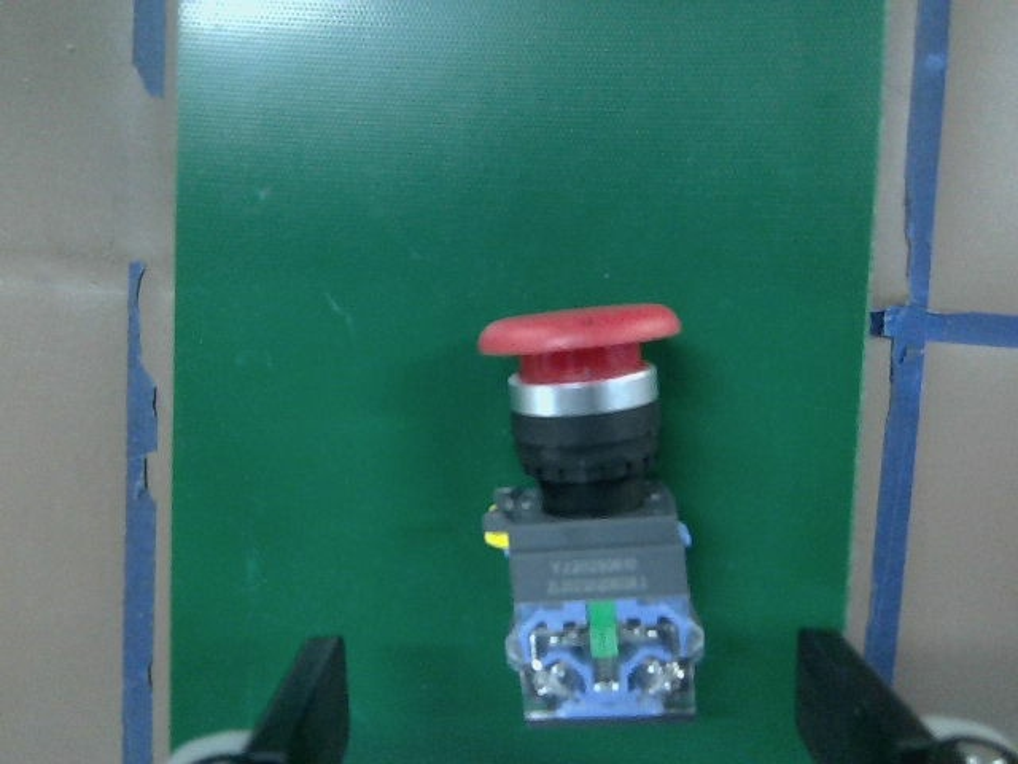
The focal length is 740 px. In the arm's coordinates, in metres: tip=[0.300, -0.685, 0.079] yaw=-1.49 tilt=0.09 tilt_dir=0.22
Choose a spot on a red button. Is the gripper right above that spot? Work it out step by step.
Red button: at (584, 343)
Going straight down, the gripper lands at: (566, 648)
Error right in the image ≈ 0.004 m
Error up in the image ≈ 0.065 m
Image right, in the arm's axes = (cos(yaw), sin(yaw)) = (cos(-1.49), sin(-1.49)) = (0.081, -0.997)
Image up, in the arm's axes = (-sin(yaw), cos(yaw)) = (0.997, 0.081)
Move = error right × image right + error up × image up = 0.004 × (0.081, -0.997) + 0.065 × (0.997, 0.081) = (0.065, 0.001) m
New position = tip + move = (0.300, -0.685) + (0.065, 0.001) = (0.365, -0.684) m
Distance to move = √(0.065² + 0.001²) = 0.065 m
Lined up (within 0.02 m)? 0.065 ≥ 0.02, so no
